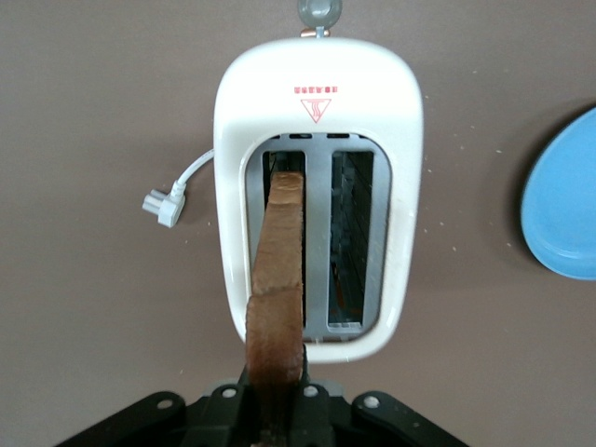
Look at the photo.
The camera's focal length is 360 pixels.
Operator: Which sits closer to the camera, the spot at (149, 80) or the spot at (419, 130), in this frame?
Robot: The spot at (419, 130).
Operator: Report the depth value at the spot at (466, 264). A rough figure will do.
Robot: Approx. 17 inches.
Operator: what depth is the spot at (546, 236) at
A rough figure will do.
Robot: Approx. 16 inches.
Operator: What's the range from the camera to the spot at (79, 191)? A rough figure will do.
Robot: Approx. 15 inches.
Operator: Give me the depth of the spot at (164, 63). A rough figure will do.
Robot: Approx. 13 inches.
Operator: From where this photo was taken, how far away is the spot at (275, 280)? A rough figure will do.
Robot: Approx. 6 inches.
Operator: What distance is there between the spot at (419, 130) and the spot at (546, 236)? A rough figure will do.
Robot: Approx. 11 inches.
